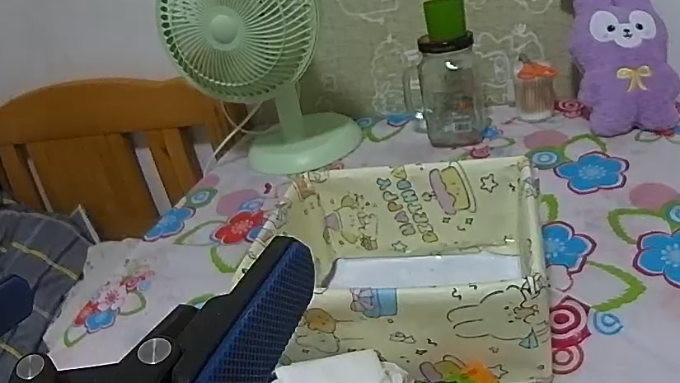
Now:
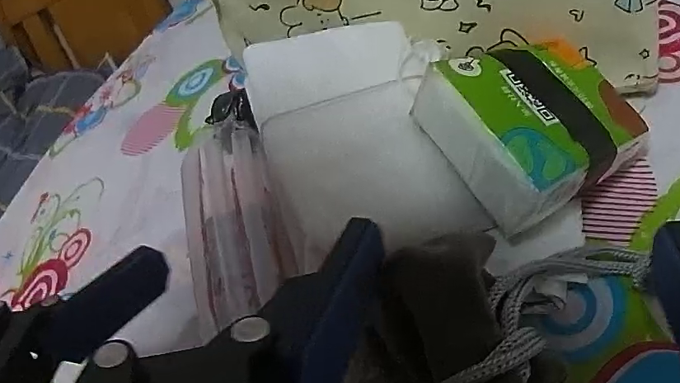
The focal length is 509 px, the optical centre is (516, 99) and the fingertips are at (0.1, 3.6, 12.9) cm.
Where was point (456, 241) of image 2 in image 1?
out of view
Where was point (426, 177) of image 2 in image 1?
out of view
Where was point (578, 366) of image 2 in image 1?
out of view
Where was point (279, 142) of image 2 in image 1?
out of view
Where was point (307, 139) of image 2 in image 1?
out of view
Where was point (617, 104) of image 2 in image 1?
out of view
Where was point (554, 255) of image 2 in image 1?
out of view
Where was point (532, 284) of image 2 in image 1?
out of view
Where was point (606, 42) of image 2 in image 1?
[513, 362]
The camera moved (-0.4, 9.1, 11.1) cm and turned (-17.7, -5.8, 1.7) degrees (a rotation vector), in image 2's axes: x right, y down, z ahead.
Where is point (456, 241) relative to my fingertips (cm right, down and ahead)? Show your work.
Match in image 1: out of view, so can't triangulate
Depth by eye ≈ 11.6 cm
Right of the camera ≈ -1.4 cm
Down from the camera ≈ 3.4 cm
Offset = (right, down, depth) - fingertips = (-1.4, 3.4, 11.6) - (0.1, 3.6, 12.9) = (-1.5, -0.2, -1.3) cm
Is that point where the fingertips would close? yes
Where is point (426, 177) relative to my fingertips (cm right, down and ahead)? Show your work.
Match in image 1: out of view, so can't triangulate
Depth by eye ≈ 15.3 cm
Right of the camera = (x - centre x) × depth / focal length = (426 - 516) × 15.3 / 509 = -2.7 cm
Down from the camera = (y - centre y) × depth / focal length = (177 - 99) × 15.3 / 509 = 2.3 cm
Offset = (right, down, depth) - fingertips = (-2.7, 2.3, 15.3) - (0.1, 3.6, 12.9) = (-2.8, -1.3, 2.4) cm
Is that point where the fingertips would close? no
